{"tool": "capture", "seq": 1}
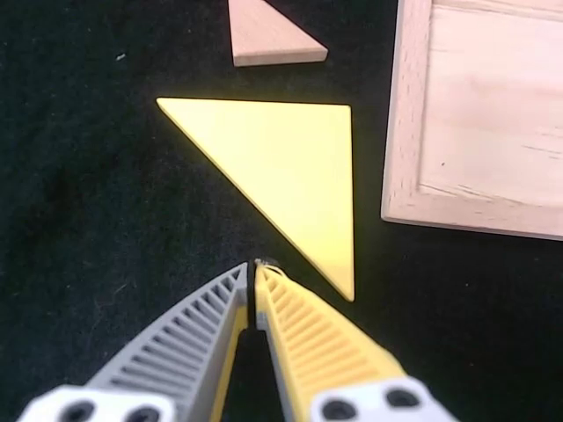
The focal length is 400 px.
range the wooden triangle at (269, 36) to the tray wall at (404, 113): 5.7 centimeters
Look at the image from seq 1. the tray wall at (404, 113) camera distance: 14.3 centimeters
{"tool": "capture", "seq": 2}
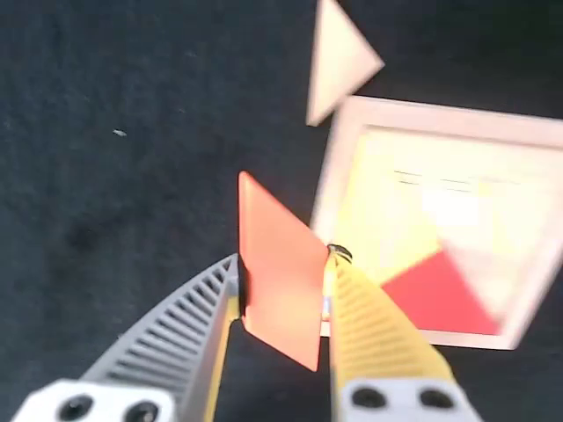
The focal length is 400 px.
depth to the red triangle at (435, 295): 19.6 centimeters
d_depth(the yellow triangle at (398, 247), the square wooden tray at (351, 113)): 2.5 centimeters
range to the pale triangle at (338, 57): 15.4 centimeters
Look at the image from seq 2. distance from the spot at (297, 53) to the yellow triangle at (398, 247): 9.8 centimeters
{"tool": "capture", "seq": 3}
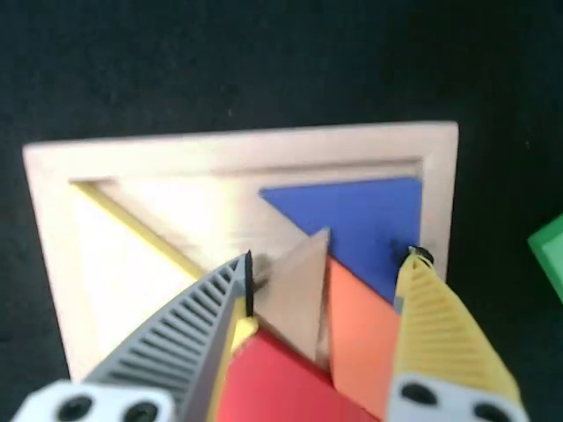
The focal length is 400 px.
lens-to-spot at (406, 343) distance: 9.0 centimeters
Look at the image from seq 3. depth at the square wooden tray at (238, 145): 10.8 centimeters
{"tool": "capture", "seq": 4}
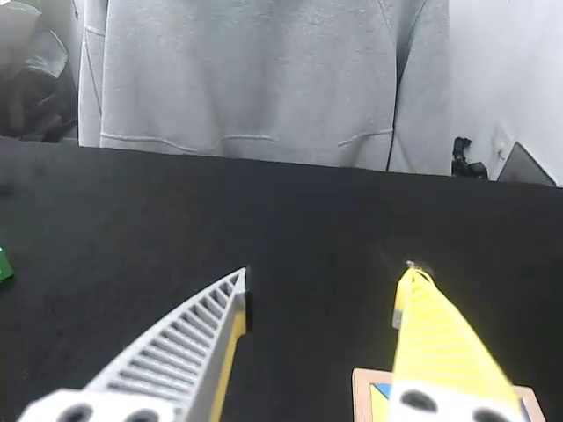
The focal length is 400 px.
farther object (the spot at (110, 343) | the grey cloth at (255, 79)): the grey cloth at (255, 79)
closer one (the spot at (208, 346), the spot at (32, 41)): the spot at (208, 346)
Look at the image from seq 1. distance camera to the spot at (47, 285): 13.7 centimeters
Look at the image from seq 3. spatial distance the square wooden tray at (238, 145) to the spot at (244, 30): 2.9 centimeters
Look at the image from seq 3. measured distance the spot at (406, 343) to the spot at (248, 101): 7.1 centimeters
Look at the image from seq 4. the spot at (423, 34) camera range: 45.1 centimeters
